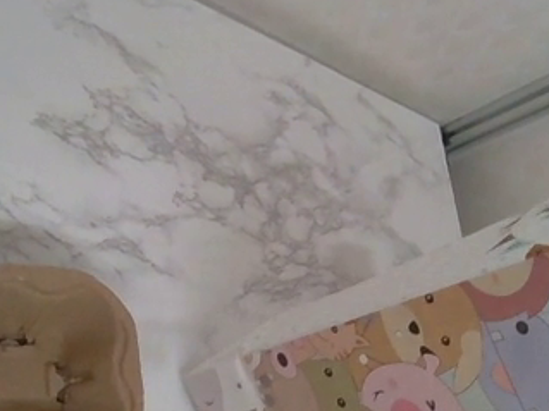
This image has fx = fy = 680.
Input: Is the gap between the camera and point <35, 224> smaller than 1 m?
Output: yes
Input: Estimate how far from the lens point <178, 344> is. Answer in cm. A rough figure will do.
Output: roughly 46 cm
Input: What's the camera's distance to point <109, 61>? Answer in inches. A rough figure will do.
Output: roughly 20 in
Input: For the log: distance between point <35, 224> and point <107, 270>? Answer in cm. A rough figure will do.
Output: roughly 6 cm
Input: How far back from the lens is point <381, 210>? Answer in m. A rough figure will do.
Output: roughly 0.71 m
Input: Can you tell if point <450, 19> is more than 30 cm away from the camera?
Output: yes
